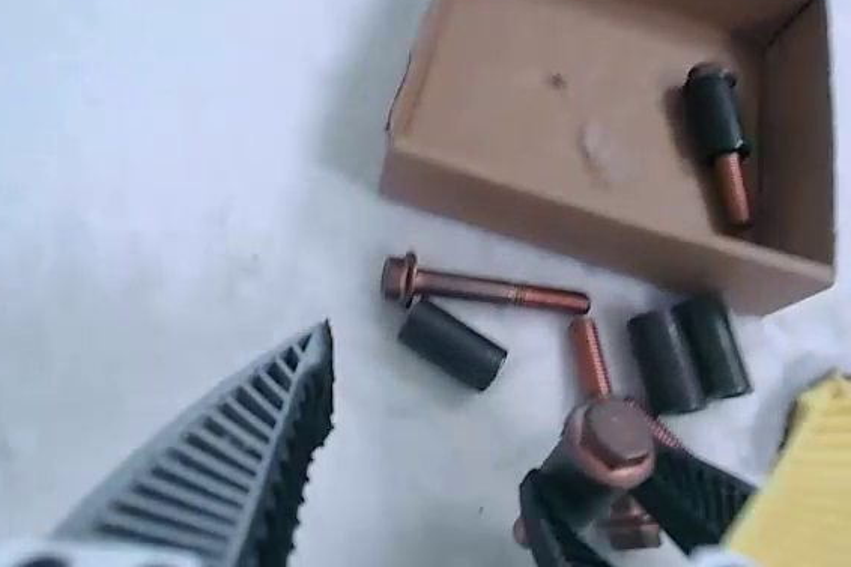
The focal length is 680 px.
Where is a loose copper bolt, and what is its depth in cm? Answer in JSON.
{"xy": [483, 288], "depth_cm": 23.9}
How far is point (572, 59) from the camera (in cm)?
31.5
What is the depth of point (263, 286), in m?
0.24
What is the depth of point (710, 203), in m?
0.28
